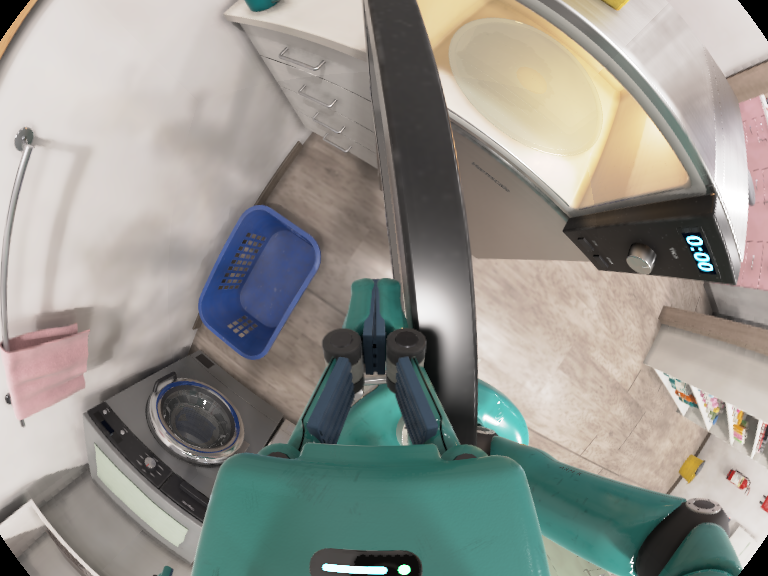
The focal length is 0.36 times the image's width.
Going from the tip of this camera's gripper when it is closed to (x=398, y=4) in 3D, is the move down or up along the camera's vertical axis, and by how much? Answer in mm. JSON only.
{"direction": "up", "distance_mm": 172}

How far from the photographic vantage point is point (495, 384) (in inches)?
51.55

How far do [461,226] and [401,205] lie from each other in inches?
1.04

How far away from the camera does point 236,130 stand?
28.20 inches

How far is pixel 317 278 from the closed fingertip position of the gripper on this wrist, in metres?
1.159

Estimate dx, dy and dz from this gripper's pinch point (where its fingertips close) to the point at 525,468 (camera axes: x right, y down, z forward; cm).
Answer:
(16.9, 19.8, 10.7)

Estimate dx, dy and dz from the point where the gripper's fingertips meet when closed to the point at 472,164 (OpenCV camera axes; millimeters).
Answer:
(168, -242, 322)

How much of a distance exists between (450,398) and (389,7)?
21.1 centimetres

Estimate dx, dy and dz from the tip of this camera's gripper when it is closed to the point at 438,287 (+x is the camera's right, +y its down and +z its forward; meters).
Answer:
(0.027, -0.013, -0.023)

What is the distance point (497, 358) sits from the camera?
1294 millimetres

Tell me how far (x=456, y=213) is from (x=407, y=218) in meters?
0.021

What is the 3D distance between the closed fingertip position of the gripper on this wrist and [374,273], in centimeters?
111.8

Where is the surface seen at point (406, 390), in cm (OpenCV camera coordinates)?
(0.7, 3.3, 8.4)

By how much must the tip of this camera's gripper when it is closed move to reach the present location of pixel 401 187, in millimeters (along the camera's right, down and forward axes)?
(11, -54, -27)

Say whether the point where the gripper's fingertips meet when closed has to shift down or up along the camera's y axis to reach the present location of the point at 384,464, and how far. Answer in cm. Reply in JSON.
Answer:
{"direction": "down", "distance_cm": 2.6}

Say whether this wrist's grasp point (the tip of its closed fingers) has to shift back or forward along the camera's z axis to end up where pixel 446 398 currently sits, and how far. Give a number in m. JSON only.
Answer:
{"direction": "back", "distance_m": 0.018}

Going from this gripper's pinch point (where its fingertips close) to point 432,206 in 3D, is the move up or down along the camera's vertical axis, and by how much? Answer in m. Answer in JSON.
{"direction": "up", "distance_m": 0.046}

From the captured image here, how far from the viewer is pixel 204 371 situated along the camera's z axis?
3.821 ft

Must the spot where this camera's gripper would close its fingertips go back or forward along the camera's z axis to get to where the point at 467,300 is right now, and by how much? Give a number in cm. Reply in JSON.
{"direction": "back", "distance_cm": 2.3}

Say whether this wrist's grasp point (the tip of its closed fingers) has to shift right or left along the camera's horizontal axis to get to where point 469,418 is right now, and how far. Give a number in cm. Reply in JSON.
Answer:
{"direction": "right", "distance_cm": 4.6}
